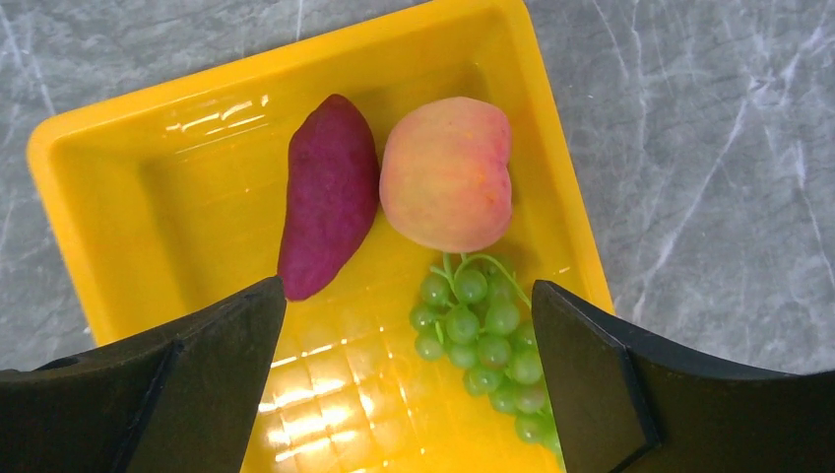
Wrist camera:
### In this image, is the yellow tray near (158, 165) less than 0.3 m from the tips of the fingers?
Yes.

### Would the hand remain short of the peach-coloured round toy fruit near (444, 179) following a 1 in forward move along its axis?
Yes.

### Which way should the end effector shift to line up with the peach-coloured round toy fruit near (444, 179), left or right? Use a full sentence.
To bring the tool in line with the peach-coloured round toy fruit near (444, 179), nudge it right.

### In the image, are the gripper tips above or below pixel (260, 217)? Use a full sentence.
The gripper tips appear below pixel (260, 217) in the image.

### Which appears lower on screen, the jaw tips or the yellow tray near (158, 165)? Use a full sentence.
The jaw tips are lower in the image.

